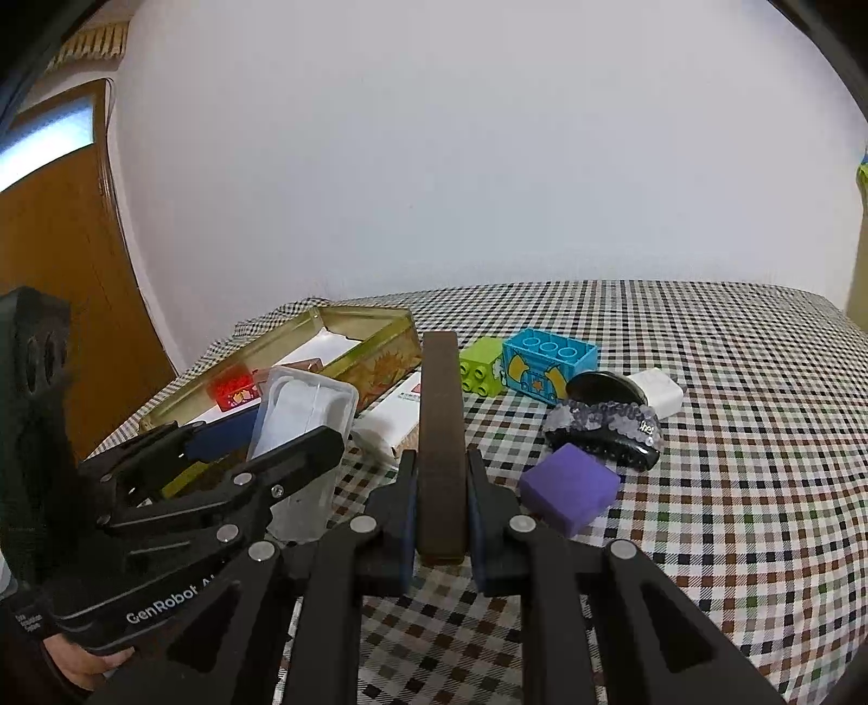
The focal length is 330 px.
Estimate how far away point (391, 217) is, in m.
0.482
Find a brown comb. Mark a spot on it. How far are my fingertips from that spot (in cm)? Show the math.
Where the fingertips would meet: pixel (437, 462), depth: about 12.9 cm
Brown comb: pixel (441, 433), depth: about 11.7 cm
Forward = object depth - fingertip depth = 11.7 - 12.9 = -1.2 cm
Right of the fingertips: about 0.1 cm
Down from the fingertips: about -1.4 cm
Distance = sqrt(forward^2 + right^2 + down^2) = sqrt((-1.2)^2 + 0.1^2 + (-1.4)^2) = 1.8 cm
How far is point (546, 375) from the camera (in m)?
0.217
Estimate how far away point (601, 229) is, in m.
0.376
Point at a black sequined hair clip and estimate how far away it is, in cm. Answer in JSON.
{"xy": [607, 428], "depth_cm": 16.1}
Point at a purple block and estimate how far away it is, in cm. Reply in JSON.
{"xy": [567, 491], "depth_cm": 14.3}
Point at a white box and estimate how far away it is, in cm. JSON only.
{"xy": [659, 391], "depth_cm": 18.1}
